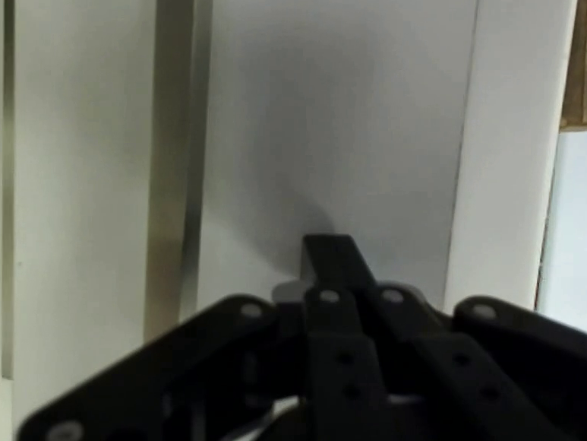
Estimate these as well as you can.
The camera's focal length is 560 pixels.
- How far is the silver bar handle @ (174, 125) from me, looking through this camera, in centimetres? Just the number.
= 17.4
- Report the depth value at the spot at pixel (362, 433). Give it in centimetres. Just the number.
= 7.9
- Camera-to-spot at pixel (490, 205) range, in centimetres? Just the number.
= 17.6
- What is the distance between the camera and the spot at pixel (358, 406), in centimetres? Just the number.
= 8.7
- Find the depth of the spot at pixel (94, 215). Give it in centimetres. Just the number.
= 19.1
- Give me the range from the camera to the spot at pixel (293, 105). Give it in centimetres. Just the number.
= 17.8
